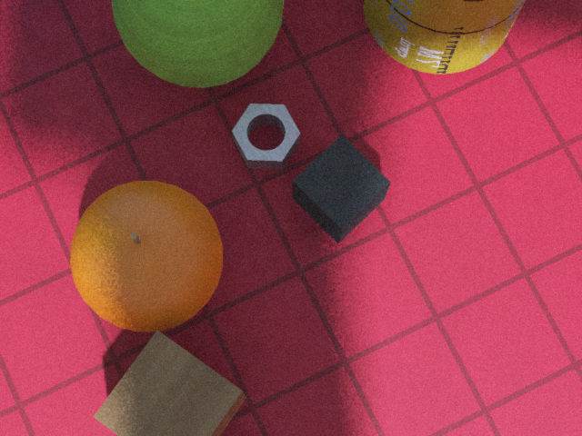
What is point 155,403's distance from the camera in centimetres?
39.7

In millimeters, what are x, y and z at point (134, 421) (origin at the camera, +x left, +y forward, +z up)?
(59, 395, -77)

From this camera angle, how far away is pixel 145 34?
419 mm

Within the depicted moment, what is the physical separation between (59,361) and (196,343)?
0.058m

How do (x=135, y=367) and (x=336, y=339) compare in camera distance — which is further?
(x=336, y=339)

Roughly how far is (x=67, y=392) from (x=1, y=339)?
0.037 meters

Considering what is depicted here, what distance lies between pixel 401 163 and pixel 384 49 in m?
0.052

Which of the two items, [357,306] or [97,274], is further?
[357,306]

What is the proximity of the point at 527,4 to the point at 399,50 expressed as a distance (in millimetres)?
71

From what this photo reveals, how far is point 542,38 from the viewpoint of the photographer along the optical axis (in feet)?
1.562

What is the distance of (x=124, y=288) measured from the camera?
1.298ft

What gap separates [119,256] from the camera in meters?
0.395

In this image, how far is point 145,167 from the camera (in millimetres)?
461

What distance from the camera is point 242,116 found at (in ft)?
1.484

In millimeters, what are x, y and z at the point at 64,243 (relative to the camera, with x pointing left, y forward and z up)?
(98, 453, -11)

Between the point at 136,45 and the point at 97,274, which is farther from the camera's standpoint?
the point at 136,45

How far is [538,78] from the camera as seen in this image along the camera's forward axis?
0.472 metres
